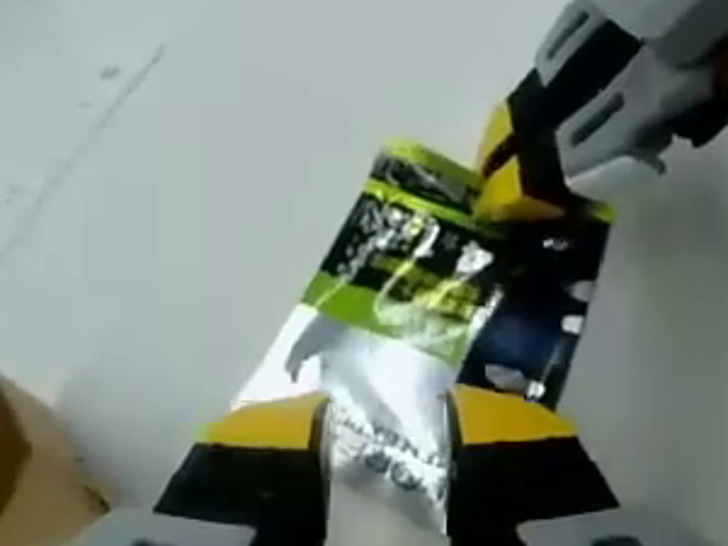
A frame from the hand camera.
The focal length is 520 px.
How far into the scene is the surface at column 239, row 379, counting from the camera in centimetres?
22.3 cm

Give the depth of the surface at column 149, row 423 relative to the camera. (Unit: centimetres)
21.9 cm

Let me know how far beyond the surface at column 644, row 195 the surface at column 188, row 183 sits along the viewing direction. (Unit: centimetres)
5.5 cm

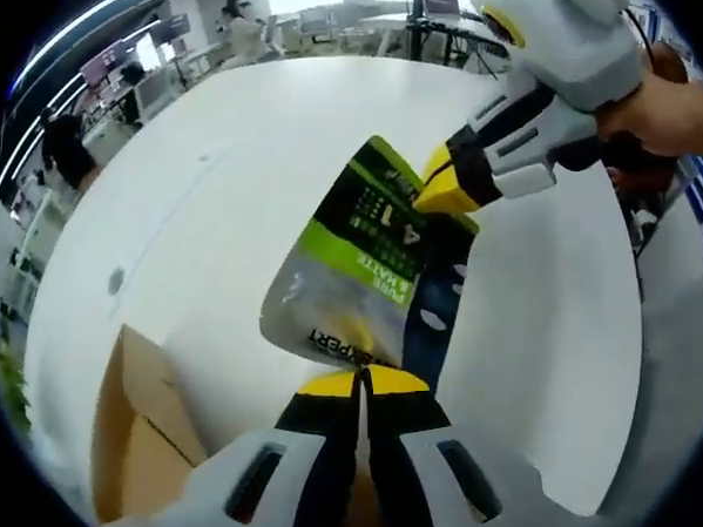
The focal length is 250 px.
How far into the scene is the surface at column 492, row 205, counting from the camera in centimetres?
20.2 cm

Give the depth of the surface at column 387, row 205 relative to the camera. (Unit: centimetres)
16.1 cm

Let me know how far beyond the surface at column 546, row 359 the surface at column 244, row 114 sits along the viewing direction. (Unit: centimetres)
21.8 cm

